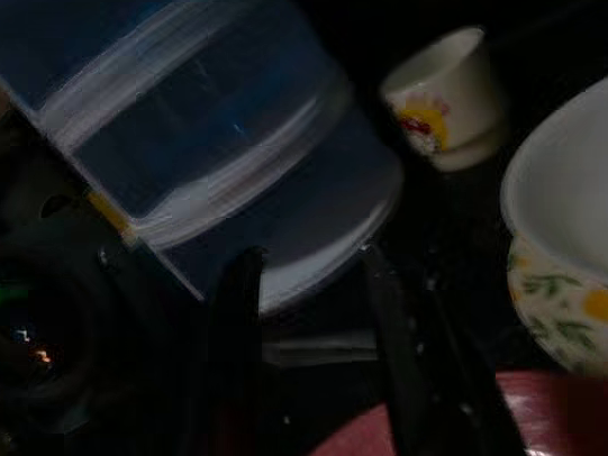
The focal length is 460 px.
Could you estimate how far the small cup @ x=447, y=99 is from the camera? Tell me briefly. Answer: The distance from the camera to the small cup @ x=447, y=99 is 13.2in.
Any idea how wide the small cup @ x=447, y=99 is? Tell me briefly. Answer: Measured across, the small cup @ x=447, y=99 comes to 3.0in.
